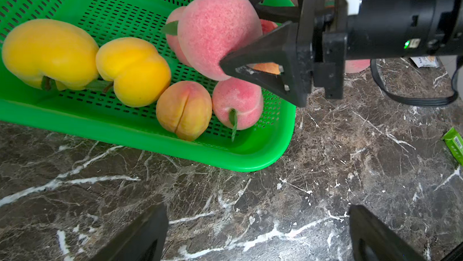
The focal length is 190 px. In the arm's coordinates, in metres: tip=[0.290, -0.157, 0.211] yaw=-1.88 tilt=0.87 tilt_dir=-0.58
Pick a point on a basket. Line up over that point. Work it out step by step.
Basket: at (134, 139)
Where the gripper would land: (213, 192)
Error right in the picture: about -0.090 m
Error up in the picture: about 0.050 m
Picture right, in the arm's axes = (cos(yaw), sin(yaw)) = (cos(-1.88), sin(-1.88)) = (-0.304, -0.953)
Picture up, in the arm's axes = (-sin(yaw), cos(yaw)) = (0.953, -0.304)
Move = error right * picture right + error up * picture up = -0.090 * (-0.304, -0.953) + 0.050 * (0.953, -0.304) = (0.075, 0.071) m
Goal = tip + move = (0.290, -0.157) + (0.075, 0.071) = (0.365, -0.086) m
Length of the move = sqrt(0.075^2 + 0.071^2) = 0.103 m
Lined up before moving (within 0.02 m)? 0.103 >= 0.02, so no
